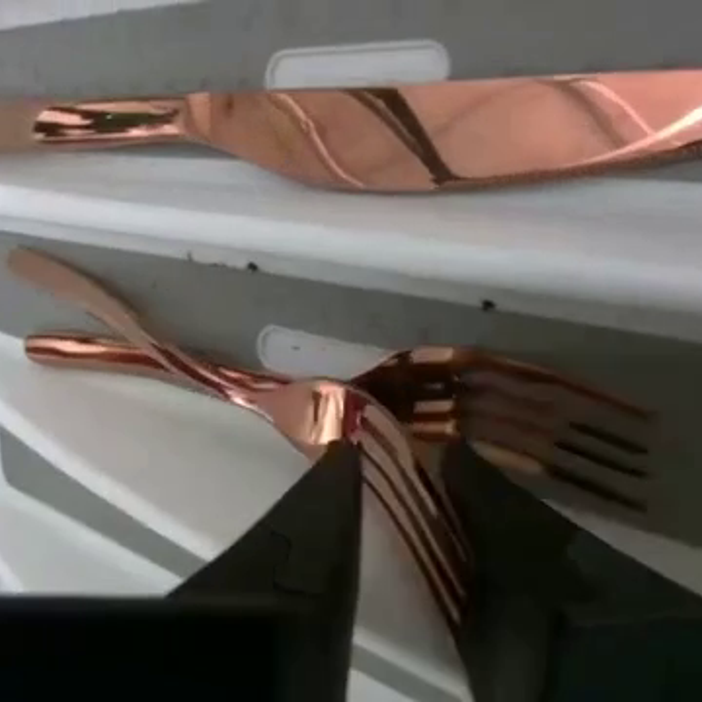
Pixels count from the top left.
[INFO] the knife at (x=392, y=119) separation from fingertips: 6.3 centimeters
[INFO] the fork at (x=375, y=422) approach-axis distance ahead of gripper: 1.5 centimeters
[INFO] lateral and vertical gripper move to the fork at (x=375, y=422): 0.3 centimeters left and 0.0 centimeters up
